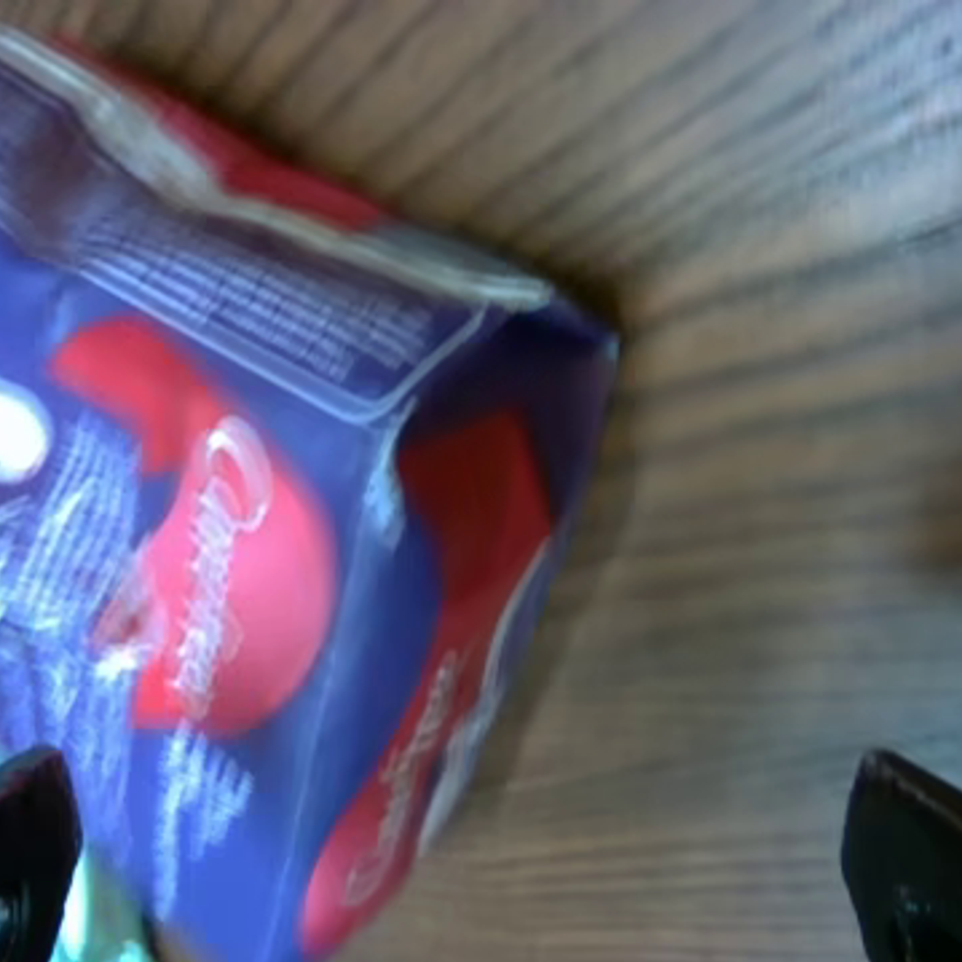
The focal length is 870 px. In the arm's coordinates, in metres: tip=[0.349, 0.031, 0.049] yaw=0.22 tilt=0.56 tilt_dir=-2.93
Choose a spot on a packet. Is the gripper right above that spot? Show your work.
Packet: at (223, 405)
Spot straight below the gripper: (648, 573)
Gap right in the picture ~ -0.036 m
Gap up in the picture ~ 0.038 m
Picture right, in the arm's axes = (cos(yaw), sin(yaw)) = (cos(0.22), sin(0.22)) = (0.976, 0.218)
Picture up, in the arm's axes = (-sin(yaw), cos(yaw)) = (-0.218, 0.976)
Move = gap right * picture right + gap up * picture up = -0.036 * (0.976, 0.218) + 0.038 * (-0.218, 0.976) = (-0.043, 0.029) m
Goal = tip + move = (0.349, 0.031) + (-0.043, 0.029) = (0.306, 0.060) m
Distance to move = sqrt((-0.043)**2 + 0.029**2) = 0.052 m
Lined up (within 0.02 m)? 0.052 >= 0.02, so no
